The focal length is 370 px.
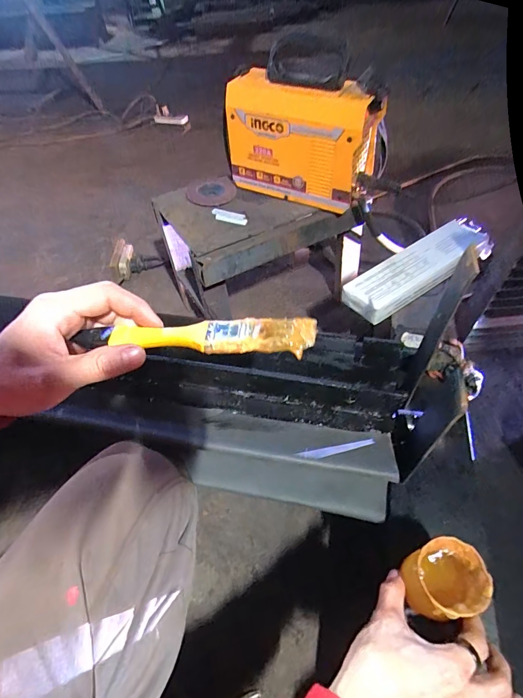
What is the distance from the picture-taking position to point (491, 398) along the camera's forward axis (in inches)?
28.66

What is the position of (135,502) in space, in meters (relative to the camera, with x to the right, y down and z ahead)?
(-0.123, 0.149, 0.358)

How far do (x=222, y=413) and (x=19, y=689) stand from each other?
0.285 m

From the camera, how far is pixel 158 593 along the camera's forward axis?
1.098 feet

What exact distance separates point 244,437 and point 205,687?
368mm

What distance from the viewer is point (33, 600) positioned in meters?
0.296

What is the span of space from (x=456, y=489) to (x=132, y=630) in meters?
0.371

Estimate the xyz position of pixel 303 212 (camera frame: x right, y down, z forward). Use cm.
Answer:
(8.1, -26.1, 70.3)

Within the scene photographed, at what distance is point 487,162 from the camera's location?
121.7 cm

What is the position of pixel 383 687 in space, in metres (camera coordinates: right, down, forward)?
(0.092, 0.253, 0.275)

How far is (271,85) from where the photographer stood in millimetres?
610

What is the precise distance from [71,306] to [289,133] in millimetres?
535

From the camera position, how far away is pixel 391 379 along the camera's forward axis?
17.82 inches

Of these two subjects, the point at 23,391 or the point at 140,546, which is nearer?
the point at 23,391

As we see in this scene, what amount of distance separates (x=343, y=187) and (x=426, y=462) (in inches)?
18.45

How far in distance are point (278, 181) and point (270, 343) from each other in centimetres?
55.2

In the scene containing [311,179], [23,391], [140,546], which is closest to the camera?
[23,391]

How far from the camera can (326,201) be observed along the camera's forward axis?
680mm

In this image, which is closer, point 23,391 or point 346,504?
point 23,391

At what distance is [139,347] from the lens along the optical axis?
0.256m

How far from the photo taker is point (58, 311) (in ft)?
0.791

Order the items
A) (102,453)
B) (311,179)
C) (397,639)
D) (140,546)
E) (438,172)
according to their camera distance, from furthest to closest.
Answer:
(438,172), (311,179), (102,453), (140,546), (397,639)
